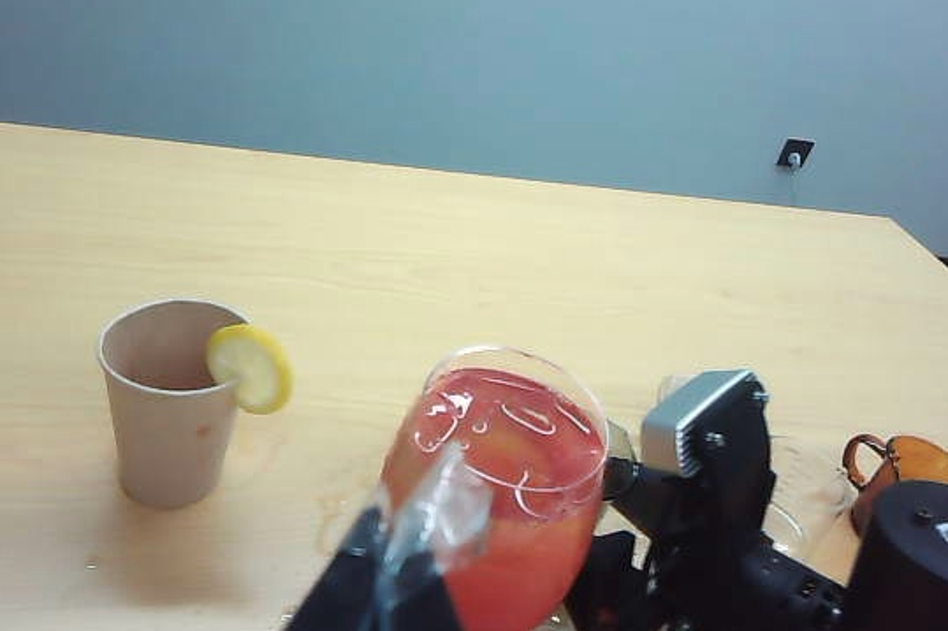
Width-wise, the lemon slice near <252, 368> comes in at 4.8 cm.
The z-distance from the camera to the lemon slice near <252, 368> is 39.1 cm.
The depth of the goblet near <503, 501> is 24.6 cm.
